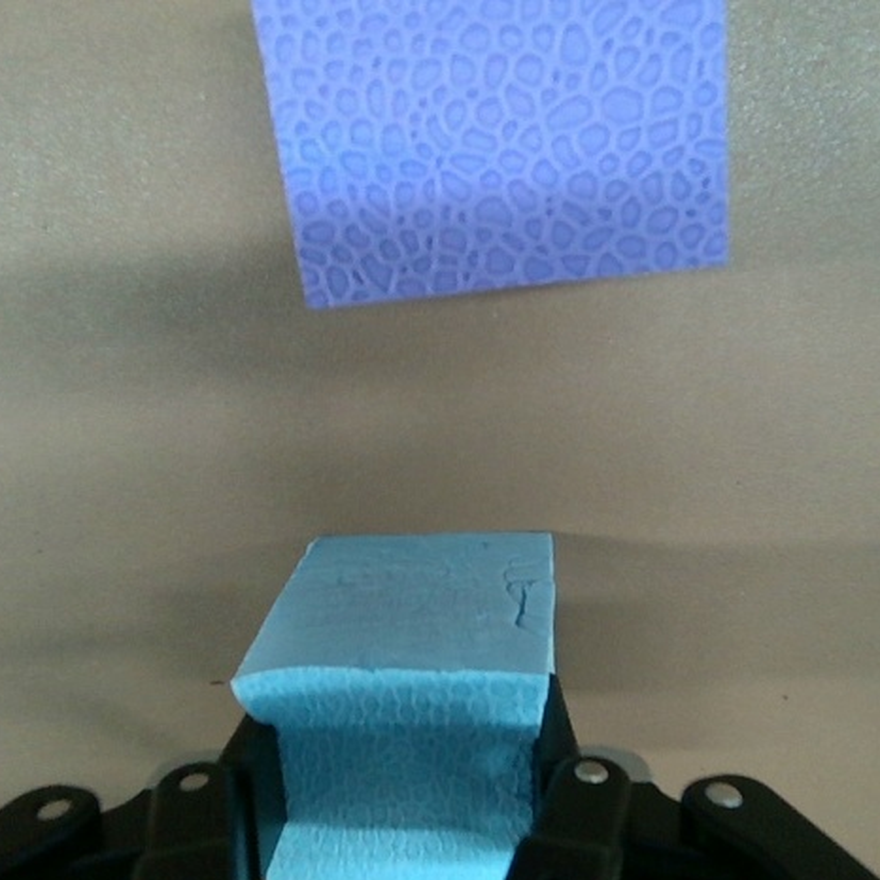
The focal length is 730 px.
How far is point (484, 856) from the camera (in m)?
0.145
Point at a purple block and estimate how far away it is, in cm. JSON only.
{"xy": [495, 142], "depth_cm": 9.2}
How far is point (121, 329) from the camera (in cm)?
16.7
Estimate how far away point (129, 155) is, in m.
0.154
